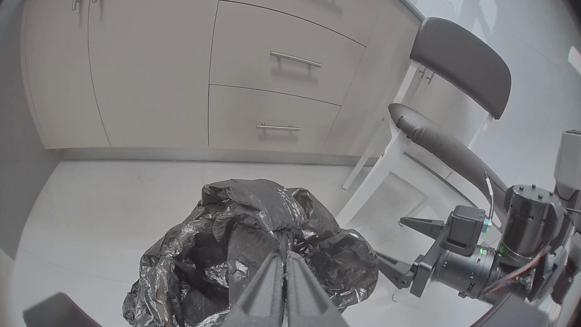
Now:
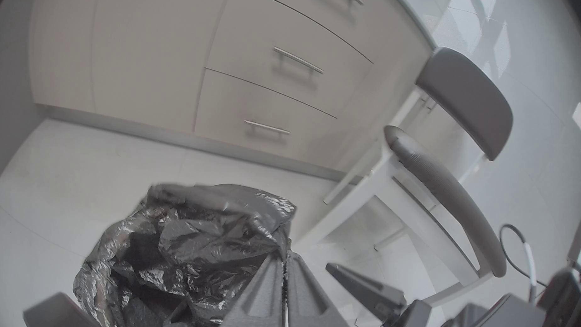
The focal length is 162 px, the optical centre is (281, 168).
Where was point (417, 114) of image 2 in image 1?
[417, 87]
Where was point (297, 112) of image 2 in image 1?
[303, 108]
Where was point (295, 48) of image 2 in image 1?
[290, 48]
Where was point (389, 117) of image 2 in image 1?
[392, 95]
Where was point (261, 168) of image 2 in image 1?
[278, 167]
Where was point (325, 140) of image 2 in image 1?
[334, 129]
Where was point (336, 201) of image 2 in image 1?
[355, 185]
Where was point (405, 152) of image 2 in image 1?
[411, 128]
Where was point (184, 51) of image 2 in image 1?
[186, 72]
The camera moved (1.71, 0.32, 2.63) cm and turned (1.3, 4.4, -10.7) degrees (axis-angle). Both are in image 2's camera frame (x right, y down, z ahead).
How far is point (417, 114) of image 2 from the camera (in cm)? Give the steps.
Match in image 1: (417, 87)
Lens distortion: too large to triangulate
Depth ≈ 58.6 cm
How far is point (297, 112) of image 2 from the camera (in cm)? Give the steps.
Match in image 1: (303, 108)
Lens distortion: small
Without the rotation = (303, 108) rotated by (-1.3, -4.4, 10.7) degrees = (301, 117)
Parallax in y = 117 - 112 = 5 px, too small to triangulate
Depth ≈ 51.5 cm
